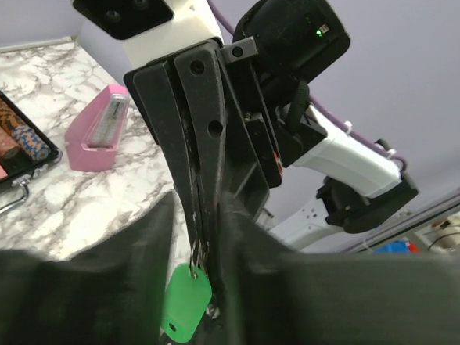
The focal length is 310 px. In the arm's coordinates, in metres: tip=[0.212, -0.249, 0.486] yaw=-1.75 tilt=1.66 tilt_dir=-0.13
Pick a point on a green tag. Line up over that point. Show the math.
Green tag: at (188, 297)
Where the gripper would land: (191, 206)
Offset right in the picture: about 0.010 m
Offset up in the picture: about -0.037 m
Picture right, in the arm's axes = (cos(yaw), sin(yaw)) = (cos(-1.75), sin(-1.75)) = (-0.178, -0.984)
Picture up, in the arm's axes = (-sin(yaw), cos(yaw)) = (0.984, -0.178)
Move = offset right * picture right + offset up * picture up = 0.010 * (-0.178, -0.984) + (-0.037) * (0.984, -0.178) = (-0.038, -0.003) m
New position = tip + move = (0.212, -0.249) + (-0.038, -0.003) = (0.174, -0.252) m
Distance to move = sqrt((-0.038)^2 + (-0.003)^2) = 0.038 m
Lined up to begin with (within 0.02 m)? 0.038 >= 0.02, so no
